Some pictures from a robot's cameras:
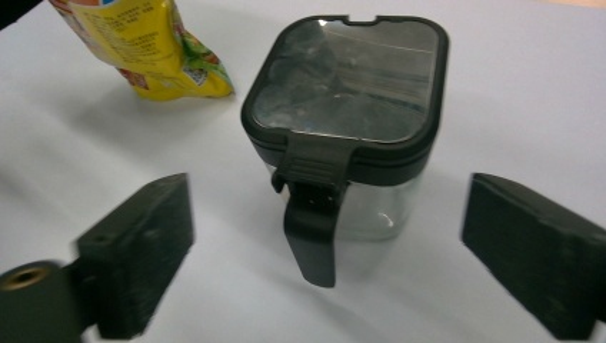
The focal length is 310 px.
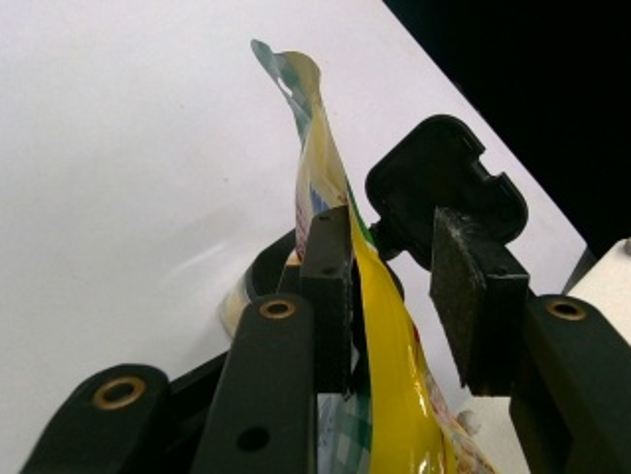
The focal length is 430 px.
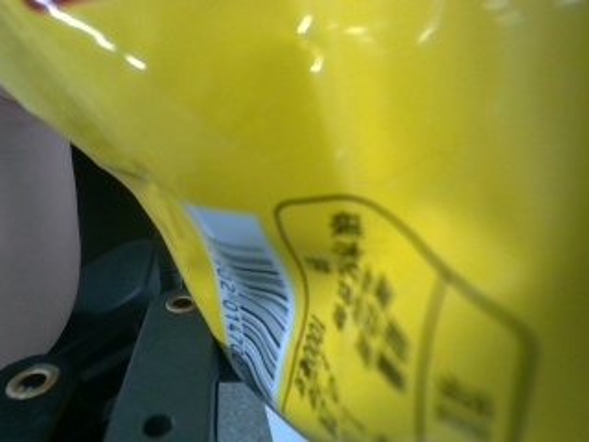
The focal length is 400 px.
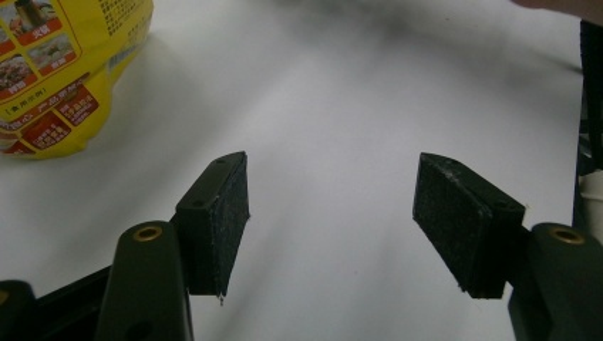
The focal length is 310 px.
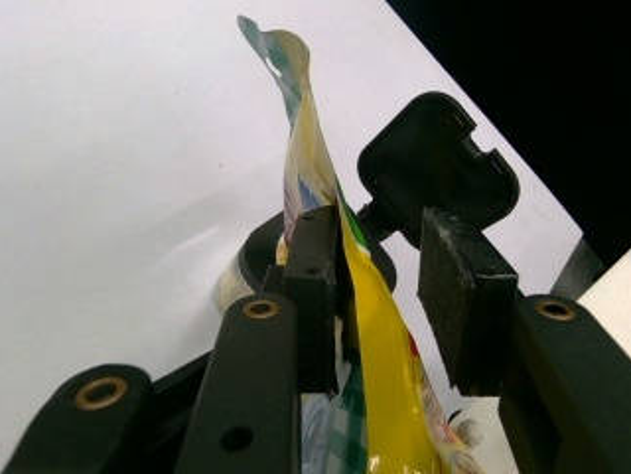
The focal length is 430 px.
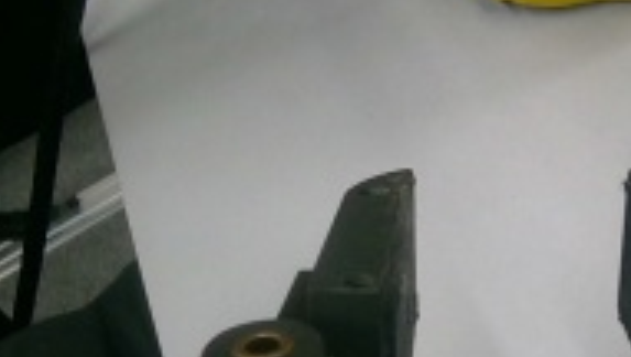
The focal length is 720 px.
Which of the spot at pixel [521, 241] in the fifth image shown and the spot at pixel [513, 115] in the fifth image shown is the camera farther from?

My answer is the spot at pixel [513, 115] in the fifth image shown.

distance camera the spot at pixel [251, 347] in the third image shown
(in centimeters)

Roughly 7.7 centimetres from the viewpoint.

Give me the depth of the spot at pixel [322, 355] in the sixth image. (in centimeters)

Depth: 7.0 centimetres.

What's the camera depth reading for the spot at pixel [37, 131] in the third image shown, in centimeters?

It's 16.4 centimetres away.

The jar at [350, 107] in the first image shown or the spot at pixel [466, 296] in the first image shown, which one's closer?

It looks like the jar at [350, 107] in the first image shown is nearer.

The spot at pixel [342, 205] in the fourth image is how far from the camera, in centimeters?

The spot at pixel [342, 205] in the fourth image sits about 18.4 centimetres away.

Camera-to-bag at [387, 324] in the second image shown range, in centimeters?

The depth is 9.1 centimetres.

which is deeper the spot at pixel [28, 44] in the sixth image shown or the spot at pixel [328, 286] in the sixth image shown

the spot at pixel [28, 44] in the sixth image shown

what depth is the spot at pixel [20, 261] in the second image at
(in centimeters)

25.0 centimetres, roughly.

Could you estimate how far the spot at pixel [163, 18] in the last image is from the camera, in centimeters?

Its depth is about 38.4 centimetres.

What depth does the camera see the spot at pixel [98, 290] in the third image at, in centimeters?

The depth is 28.3 centimetres.

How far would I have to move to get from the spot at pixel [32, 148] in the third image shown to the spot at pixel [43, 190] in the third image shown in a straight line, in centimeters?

About 2.2 centimetres apart.

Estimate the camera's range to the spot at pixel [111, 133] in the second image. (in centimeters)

About 29.8 centimetres from the camera.

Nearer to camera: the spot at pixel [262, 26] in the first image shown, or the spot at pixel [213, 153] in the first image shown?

It looks like the spot at pixel [213, 153] in the first image shown is nearer.

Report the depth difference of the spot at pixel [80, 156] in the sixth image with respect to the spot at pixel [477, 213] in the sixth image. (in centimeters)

124.3 centimetres more distance.

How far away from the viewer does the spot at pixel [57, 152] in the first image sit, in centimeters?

Depth: 25.7 centimetres.

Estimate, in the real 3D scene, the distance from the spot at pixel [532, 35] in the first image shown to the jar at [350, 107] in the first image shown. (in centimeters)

Around 20.8 centimetres.

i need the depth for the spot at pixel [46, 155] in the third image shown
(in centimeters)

Roughly 17.3 centimetres from the viewpoint.

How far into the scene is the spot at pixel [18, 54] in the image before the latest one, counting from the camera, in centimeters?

29.0 centimetres.

